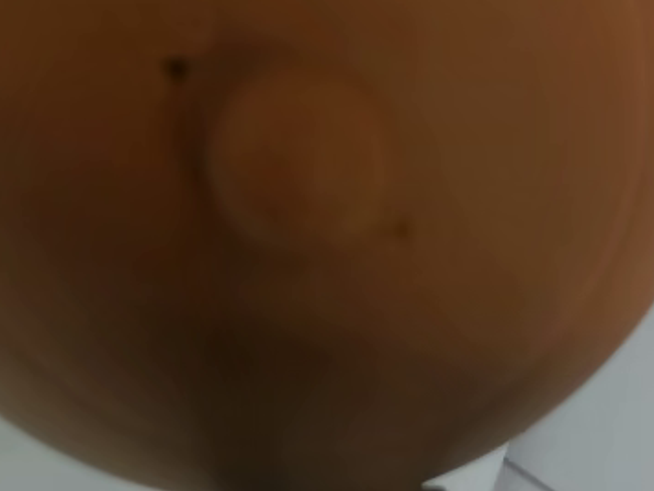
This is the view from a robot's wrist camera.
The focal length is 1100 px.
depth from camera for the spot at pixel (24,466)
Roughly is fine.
around 26 cm

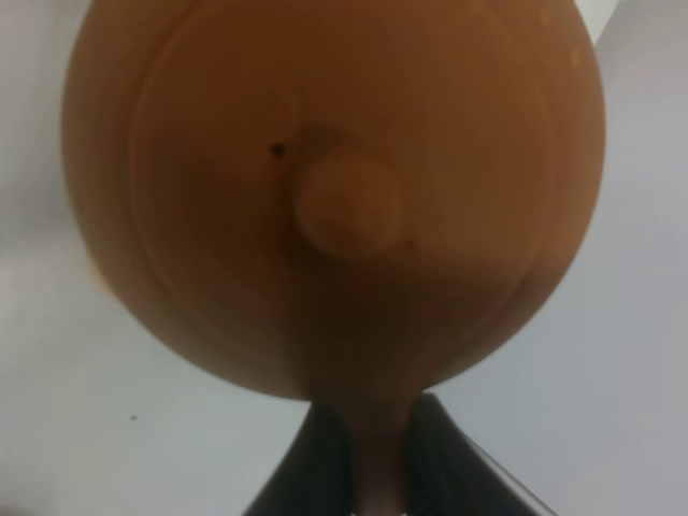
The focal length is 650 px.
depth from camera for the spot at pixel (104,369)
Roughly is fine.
around 24 cm

